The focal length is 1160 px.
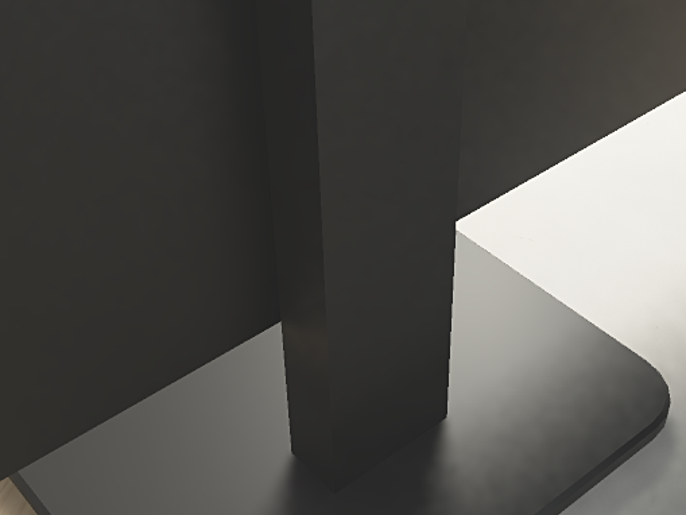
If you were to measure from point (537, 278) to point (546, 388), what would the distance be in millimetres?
77

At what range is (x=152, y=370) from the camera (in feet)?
1.17

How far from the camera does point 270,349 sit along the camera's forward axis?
0.47 metres

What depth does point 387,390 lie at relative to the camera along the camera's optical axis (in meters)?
0.40

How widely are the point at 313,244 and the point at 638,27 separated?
0.18m

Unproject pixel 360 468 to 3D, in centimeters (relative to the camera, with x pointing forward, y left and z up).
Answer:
(41.6, -0.6, -7.6)

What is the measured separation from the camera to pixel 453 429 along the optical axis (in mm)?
434

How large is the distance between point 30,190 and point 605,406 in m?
0.24

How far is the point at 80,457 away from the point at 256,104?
0.17 metres

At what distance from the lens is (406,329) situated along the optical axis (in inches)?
15.34

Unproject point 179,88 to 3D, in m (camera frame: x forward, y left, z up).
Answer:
(0.308, 0.043, 0.045)

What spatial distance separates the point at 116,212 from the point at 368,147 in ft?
0.24

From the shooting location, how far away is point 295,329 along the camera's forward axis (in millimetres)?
378

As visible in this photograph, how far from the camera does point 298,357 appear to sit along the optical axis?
0.39m

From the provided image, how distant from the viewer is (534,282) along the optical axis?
1.674ft

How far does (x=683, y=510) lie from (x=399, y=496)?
10.3cm

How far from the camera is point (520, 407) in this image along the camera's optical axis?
441 mm

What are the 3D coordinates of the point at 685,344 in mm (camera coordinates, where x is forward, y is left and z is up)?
(479, -143, -36)
